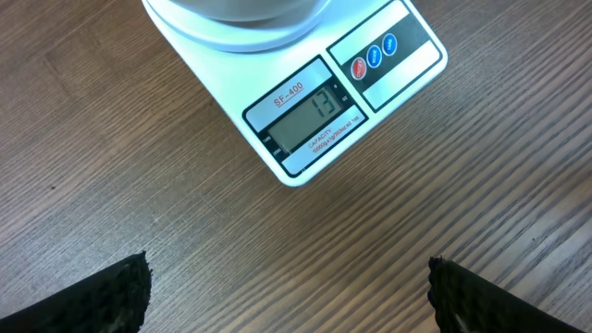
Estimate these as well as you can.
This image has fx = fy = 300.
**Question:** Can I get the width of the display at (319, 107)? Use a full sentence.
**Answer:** Side to side, the width of the display at (319, 107) is about 21mm.

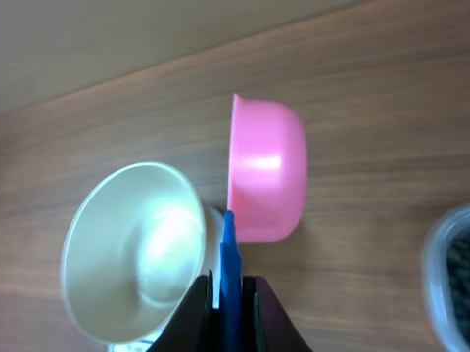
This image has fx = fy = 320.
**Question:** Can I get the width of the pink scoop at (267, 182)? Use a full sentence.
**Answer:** Side to side, the width of the pink scoop at (267, 182) is about 33mm.

